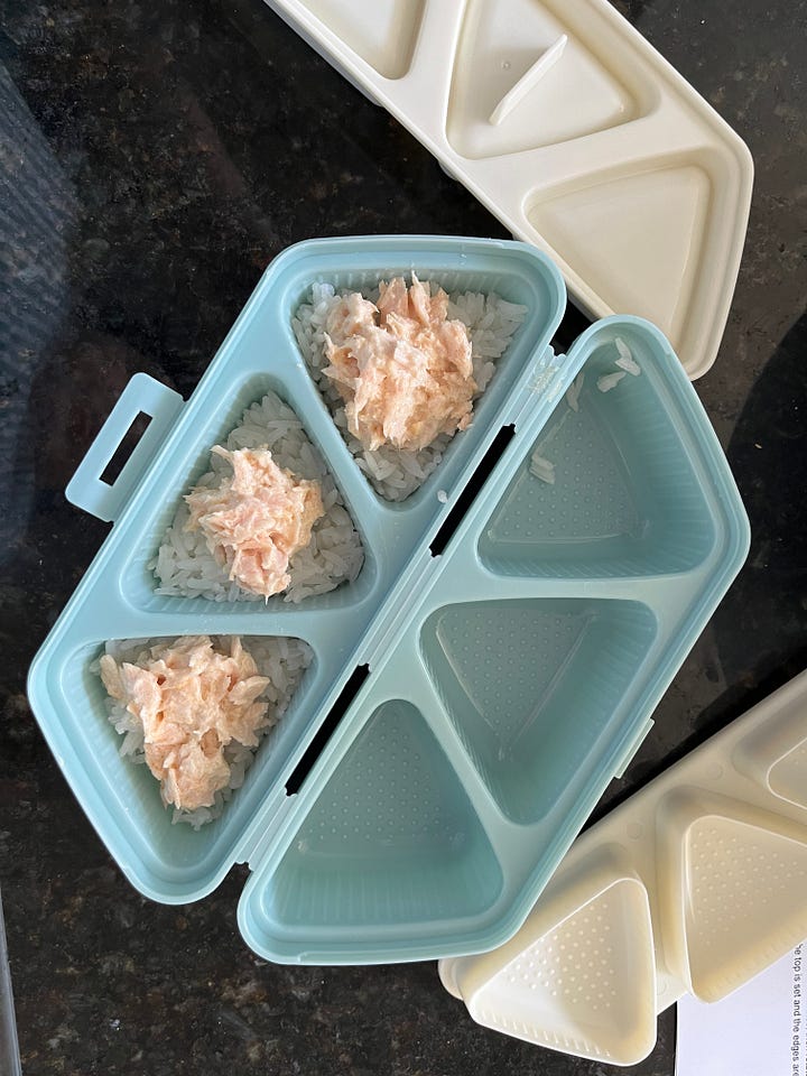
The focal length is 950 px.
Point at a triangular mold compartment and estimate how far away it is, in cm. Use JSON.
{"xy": [484, 322], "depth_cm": 29.2}
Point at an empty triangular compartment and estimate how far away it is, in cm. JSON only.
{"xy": [377, 847], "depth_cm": 32.4}
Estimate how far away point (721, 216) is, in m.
0.321
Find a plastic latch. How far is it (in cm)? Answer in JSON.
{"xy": [111, 441], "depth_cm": 28.1}
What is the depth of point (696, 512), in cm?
30.2
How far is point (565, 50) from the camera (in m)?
0.315
